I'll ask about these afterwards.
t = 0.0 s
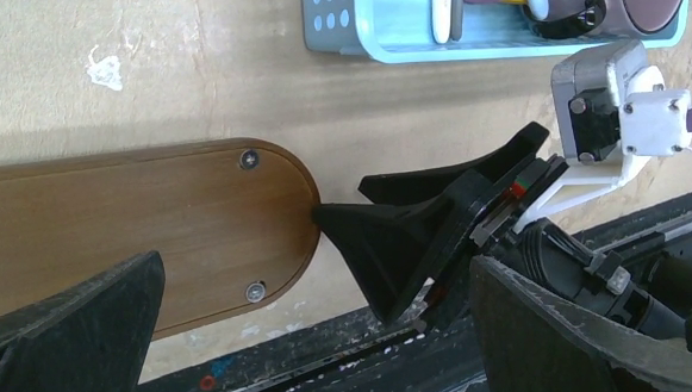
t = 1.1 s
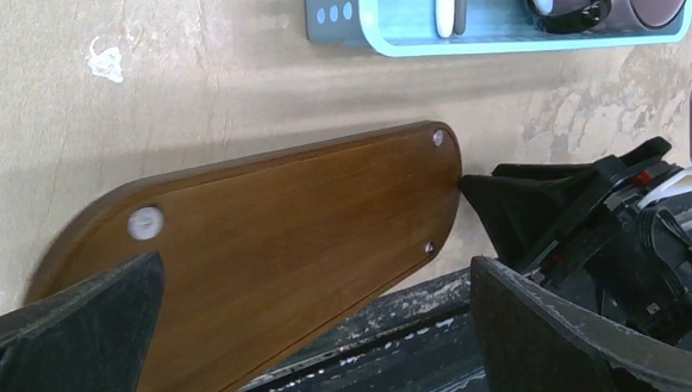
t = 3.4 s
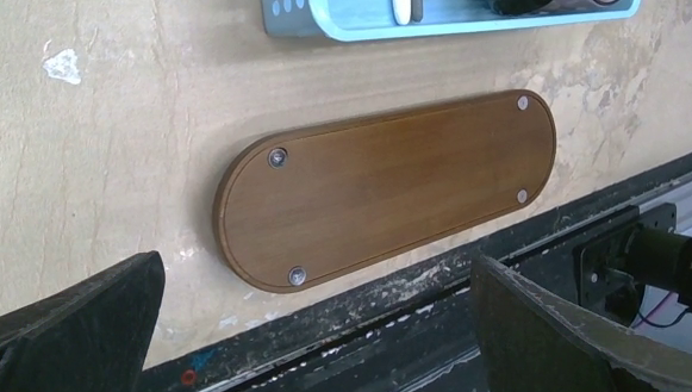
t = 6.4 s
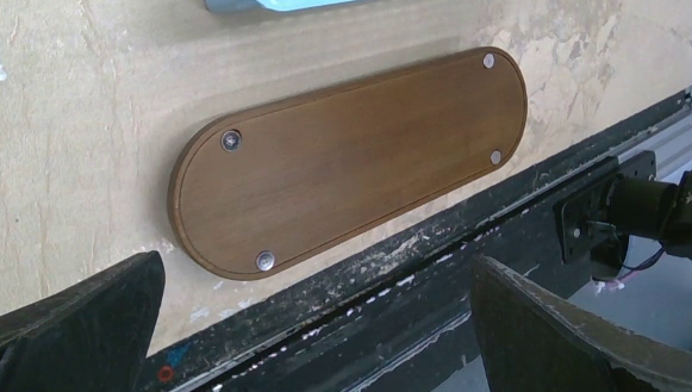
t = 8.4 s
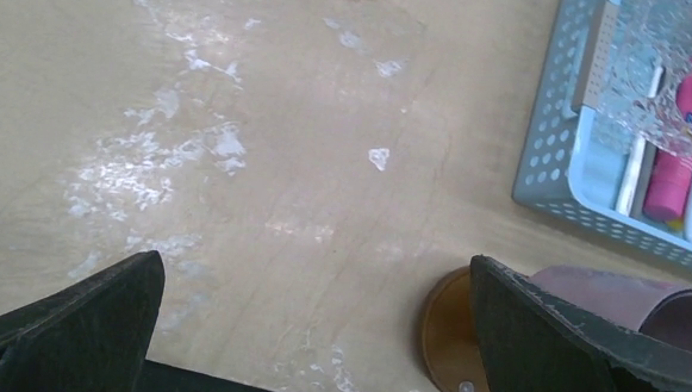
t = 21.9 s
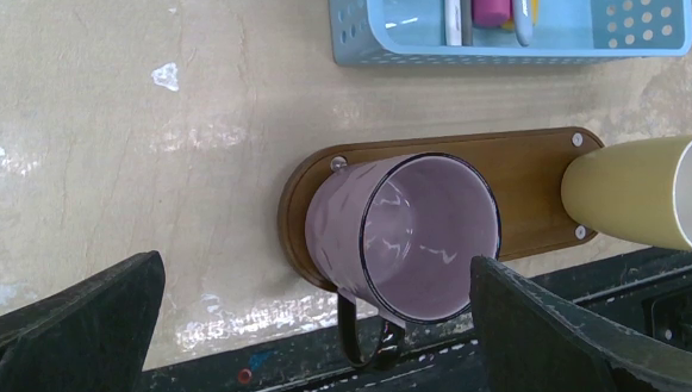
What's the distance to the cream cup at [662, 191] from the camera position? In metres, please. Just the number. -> 0.335
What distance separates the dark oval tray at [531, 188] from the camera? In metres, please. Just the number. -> 0.414
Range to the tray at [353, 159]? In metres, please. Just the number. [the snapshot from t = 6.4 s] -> 0.341
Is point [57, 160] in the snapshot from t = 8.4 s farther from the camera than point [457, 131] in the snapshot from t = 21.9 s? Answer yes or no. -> No.
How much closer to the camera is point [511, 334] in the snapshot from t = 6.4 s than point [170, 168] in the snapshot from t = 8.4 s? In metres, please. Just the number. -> 0.230
